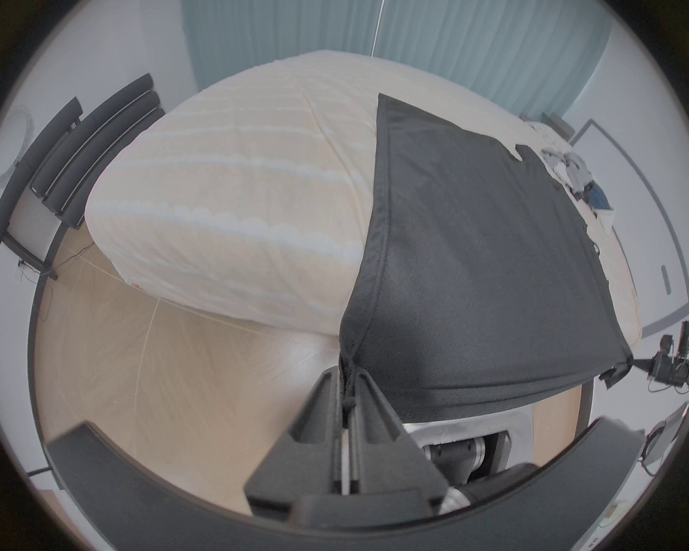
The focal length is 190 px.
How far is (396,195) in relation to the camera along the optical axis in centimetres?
16.8

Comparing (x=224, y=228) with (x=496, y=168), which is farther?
(x=496, y=168)

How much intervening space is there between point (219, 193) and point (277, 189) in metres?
0.06

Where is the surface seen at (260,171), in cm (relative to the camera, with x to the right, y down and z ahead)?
(-8.1, -10.3, 16.0)

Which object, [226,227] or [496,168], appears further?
[496,168]

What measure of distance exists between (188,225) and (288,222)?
9.7cm

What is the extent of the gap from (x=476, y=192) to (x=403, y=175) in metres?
0.10

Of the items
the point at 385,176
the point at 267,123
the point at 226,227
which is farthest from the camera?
the point at 267,123

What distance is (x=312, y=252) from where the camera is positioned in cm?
14.2

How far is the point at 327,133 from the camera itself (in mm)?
197

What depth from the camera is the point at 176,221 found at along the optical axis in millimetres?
135

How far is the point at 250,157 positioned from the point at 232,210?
7.7 centimetres

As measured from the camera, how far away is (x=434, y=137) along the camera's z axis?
0.699ft

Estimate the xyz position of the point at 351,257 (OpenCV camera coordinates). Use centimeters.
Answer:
(0.7, -1.4, 14.3)

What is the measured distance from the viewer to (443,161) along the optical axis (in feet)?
0.64

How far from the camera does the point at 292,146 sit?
0.18m

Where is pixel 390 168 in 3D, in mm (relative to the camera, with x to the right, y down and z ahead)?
(52, -115, 180)

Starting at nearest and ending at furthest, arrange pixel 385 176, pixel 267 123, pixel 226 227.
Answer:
1. pixel 226 227
2. pixel 385 176
3. pixel 267 123

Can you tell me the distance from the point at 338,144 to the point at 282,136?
71mm

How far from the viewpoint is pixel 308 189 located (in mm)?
156

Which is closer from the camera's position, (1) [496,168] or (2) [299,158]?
(2) [299,158]

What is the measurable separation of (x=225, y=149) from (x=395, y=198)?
0.20 metres

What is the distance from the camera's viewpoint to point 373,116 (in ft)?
0.77
